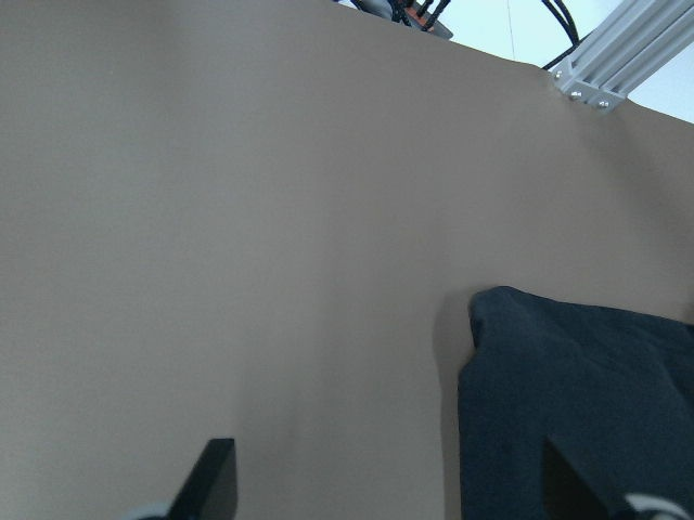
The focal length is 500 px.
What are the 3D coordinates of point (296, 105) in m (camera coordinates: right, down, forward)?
(-0.041, -0.115, 0.375)

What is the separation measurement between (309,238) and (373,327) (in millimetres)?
73

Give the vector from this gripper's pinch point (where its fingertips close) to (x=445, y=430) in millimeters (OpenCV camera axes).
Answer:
(49, 53, 166)

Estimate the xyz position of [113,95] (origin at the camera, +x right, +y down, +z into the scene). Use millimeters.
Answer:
(-156, -107, 327)

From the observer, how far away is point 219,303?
0.991 feet

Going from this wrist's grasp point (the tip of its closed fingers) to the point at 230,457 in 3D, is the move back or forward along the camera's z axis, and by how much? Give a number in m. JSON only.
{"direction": "back", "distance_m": 0.022}

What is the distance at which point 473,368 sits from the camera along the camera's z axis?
338 millimetres

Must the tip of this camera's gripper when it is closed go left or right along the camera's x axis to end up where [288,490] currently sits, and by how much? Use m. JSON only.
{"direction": "left", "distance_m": 0.047}

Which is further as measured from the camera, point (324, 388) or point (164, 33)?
point (164, 33)

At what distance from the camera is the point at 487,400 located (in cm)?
33.0

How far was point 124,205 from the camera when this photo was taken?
0.304 metres

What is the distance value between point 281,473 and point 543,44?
61.1 centimetres

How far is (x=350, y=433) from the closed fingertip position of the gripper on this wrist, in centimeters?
14.9

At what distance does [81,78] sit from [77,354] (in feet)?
0.592

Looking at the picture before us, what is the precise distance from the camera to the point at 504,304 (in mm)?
361

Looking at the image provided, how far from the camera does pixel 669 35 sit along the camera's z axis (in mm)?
414

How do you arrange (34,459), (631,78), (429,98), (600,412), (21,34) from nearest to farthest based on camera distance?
1. (34,459)
2. (21,34)
3. (600,412)
4. (429,98)
5. (631,78)

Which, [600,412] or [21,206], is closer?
[21,206]

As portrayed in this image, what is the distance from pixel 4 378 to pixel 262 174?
18.8cm

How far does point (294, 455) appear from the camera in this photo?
285mm

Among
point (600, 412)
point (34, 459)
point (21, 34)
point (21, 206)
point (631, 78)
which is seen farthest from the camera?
point (631, 78)

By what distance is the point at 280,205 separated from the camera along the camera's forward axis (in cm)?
34.0

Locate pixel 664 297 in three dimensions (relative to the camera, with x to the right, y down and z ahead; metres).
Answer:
(0.275, 0.034, 0.440)

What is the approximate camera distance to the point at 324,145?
14.58 inches

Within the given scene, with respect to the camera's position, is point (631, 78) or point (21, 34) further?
point (631, 78)

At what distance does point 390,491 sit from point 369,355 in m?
0.081

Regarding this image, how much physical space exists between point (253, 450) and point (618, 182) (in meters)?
0.402
